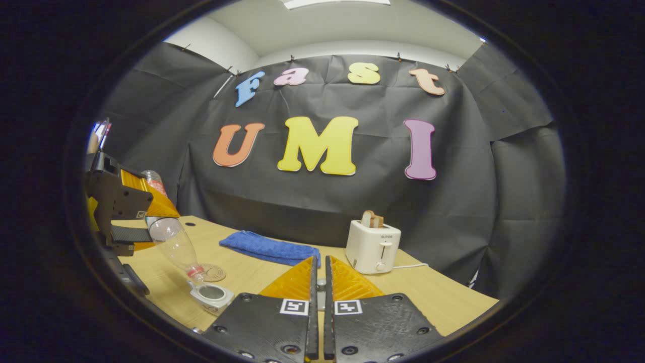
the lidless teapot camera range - No lidless teapot in view.
distance from camera to the folded blue cloth - 0.495 metres.
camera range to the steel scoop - Steel scoop not visible.
the white toaster depth from viewpoint - 0.405 metres.
